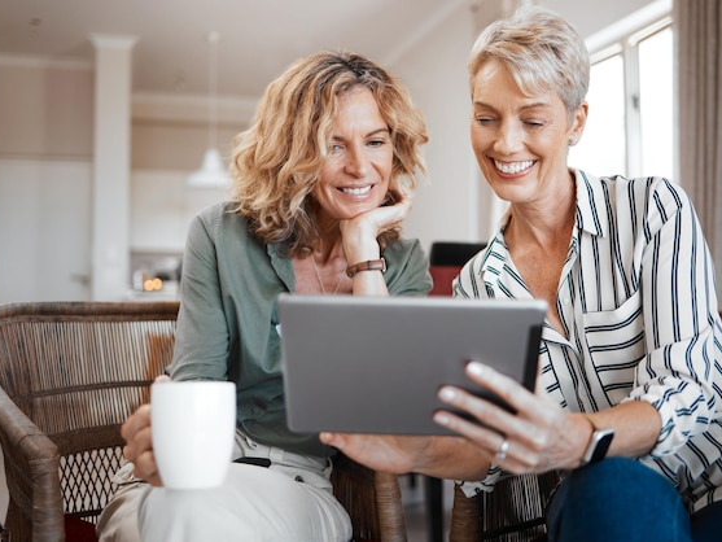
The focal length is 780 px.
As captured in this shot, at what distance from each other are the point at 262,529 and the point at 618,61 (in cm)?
376

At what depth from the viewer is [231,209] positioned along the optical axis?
1462 millimetres

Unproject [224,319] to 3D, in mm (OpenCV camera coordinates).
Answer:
(-233, 83, 1336)

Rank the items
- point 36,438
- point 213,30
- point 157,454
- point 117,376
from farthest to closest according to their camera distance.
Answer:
point 213,30 → point 117,376 → point 36,438 → point 157,454

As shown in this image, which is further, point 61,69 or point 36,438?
point 61,69

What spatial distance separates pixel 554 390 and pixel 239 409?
0.52 metres

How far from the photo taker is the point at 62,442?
4.33ft

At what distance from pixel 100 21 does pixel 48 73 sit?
1400mm

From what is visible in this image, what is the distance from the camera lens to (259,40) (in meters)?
6.46

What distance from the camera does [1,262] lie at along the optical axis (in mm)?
7259

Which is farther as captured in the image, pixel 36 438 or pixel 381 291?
pixel 381 291

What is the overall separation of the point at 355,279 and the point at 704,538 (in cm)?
68

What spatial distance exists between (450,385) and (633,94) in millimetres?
3655

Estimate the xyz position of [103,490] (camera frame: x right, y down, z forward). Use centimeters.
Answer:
(-45, 38, 137)

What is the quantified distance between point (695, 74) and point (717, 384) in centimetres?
229

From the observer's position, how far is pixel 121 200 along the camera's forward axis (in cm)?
641

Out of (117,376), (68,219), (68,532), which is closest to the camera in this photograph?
(68,532)

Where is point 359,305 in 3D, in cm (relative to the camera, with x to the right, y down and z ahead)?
(0, 3, 73)

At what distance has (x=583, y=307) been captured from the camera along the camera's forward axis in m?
1.18

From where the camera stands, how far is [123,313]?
56.0 inches

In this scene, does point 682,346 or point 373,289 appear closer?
point 682,346

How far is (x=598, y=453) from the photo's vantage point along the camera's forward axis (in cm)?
87

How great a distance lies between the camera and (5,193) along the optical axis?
7.24 m
